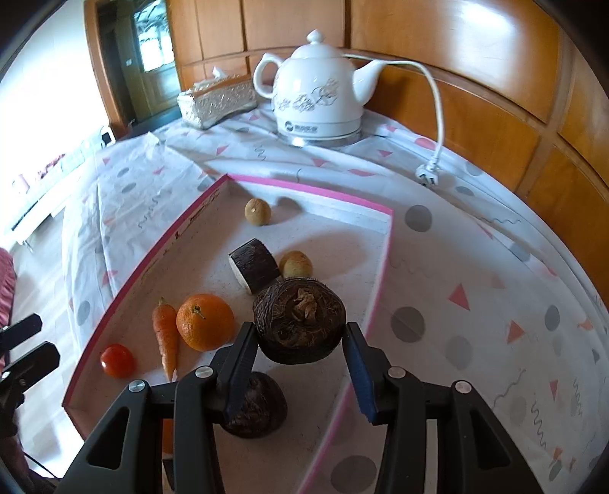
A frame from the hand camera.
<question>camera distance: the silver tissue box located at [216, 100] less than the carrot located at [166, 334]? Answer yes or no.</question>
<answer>No.</answer>
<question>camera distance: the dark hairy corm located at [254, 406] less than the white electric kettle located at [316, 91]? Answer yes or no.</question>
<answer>Yes.</answer>
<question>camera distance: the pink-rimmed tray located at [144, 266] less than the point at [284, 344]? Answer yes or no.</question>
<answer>No.</answer>
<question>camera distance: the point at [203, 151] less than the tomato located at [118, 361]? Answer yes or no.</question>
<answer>No.</answer>
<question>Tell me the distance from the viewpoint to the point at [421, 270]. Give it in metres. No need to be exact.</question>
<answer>Around 0.19 metres.</answer>
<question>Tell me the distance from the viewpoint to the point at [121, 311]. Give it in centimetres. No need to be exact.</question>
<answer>Around 16 centimetres.</answer>
